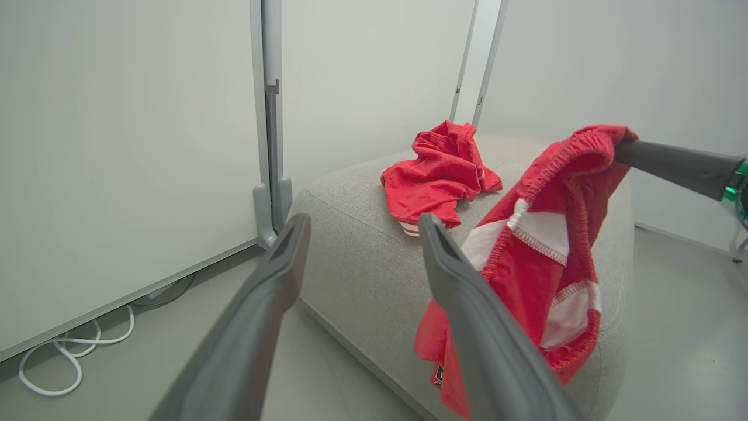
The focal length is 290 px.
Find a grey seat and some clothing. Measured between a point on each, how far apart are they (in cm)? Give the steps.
Grey seat: at (364, 291), depth ≈ 43.5 cm
Clothing: at (427, 182), depth ≈ 44.7 cm
Offset in the image plane ≈ 19.4 cm
Depth offset = 44.7 − 43.5 = 1.2 cm
Total distance = √(offset in the image plane² + depth offset²) = √(19.4² + 1.2²) = 19.4 cm
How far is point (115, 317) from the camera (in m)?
0.615
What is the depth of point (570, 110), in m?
1.171
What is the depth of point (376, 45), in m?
0.908
